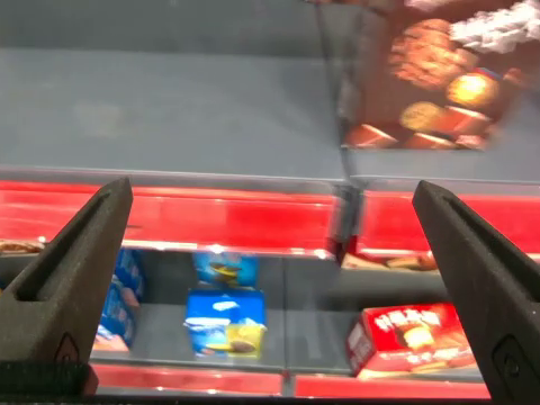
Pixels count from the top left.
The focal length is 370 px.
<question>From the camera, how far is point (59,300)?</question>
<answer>2.9 inches.</answer>
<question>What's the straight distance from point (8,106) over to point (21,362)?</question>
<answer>10.4 inches.</answer>
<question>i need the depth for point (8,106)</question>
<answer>10.0 inches.</answer>
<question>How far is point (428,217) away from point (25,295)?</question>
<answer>4.4 inches.</answer>
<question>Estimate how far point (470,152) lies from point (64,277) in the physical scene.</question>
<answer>9.6 inches.</answer>
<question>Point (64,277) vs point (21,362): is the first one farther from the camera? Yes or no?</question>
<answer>Yes.</answer>
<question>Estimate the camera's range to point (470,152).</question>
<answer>9.6 inches.</answer>
